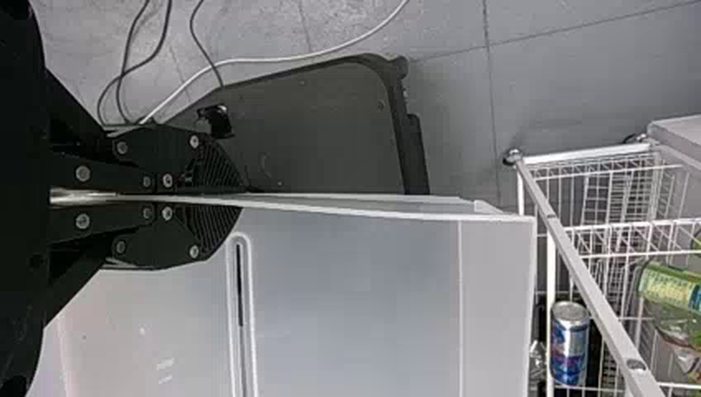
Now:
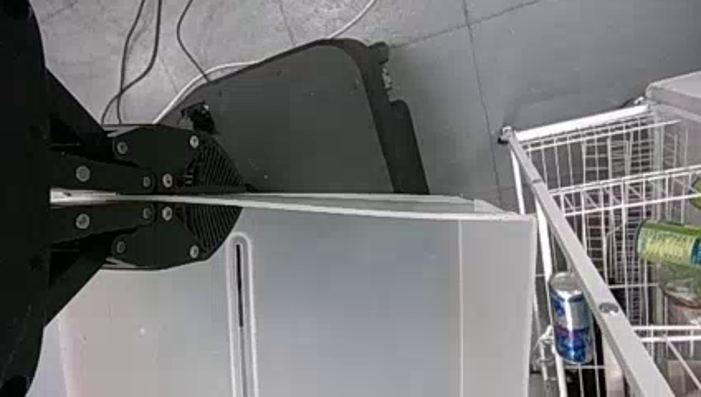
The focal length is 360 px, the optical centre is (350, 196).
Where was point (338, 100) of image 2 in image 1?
[362, 116]
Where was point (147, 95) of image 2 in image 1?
[151, 80]
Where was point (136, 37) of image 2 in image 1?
[144, 20]
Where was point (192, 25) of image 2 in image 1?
[206, 16]
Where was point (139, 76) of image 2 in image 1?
[144, 61]
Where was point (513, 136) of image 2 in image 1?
[521, 160]
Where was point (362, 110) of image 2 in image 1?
[386, 128]
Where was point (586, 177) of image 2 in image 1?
[585, 205]
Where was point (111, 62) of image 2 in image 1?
[114, 42]
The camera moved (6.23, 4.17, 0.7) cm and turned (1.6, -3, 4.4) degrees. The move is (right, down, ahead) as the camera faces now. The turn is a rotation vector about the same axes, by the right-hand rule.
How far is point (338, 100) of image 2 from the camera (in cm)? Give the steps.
In image 1: (362, 116)
Lens distortion: small
Without the rotation = (362, 116) rotated by (-1.6, 3, -4.4) degrees = (375, 125)
Disparity in x = 375 - 338 = 37 px
Pixels from centre = 375 - 350 = 25 px
Depth = (focal length * move right - pixels from centre * move ahead) / disparity = (360 * 6.23 - 25 * 0.7) / 37 = (2242.8 - 17.5) / 37 = 2225.3 / 37 = 60.1 cm
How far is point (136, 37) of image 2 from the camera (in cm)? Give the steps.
In image 1: (144, 20)
Lens distortion: small
Without the rotation = (144, 20) rotated by (-1.6, 3, -4.4) degrees = (159, 52)
Disparity in x = 159 - 136 = 23 px
Pixels from centre = 159 - 350 = -191 px
Depth = (focal length * move right - pixels from centre * move ahead) / disparity = (360 * 6.23 - (-191) * 0.7) / 23 = (2242.8 - (-133.7)) / 23 = 2376.5 / 23 = 103.3 cm
